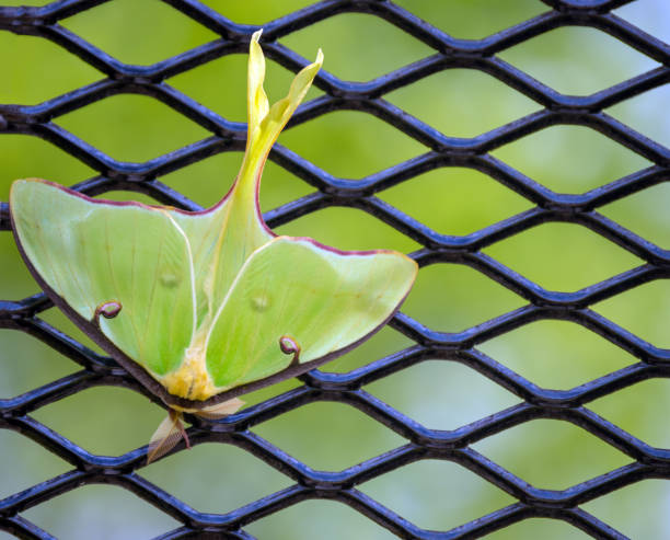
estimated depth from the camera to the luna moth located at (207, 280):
31.5 centimeters
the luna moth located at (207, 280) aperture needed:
10.2 centimeters
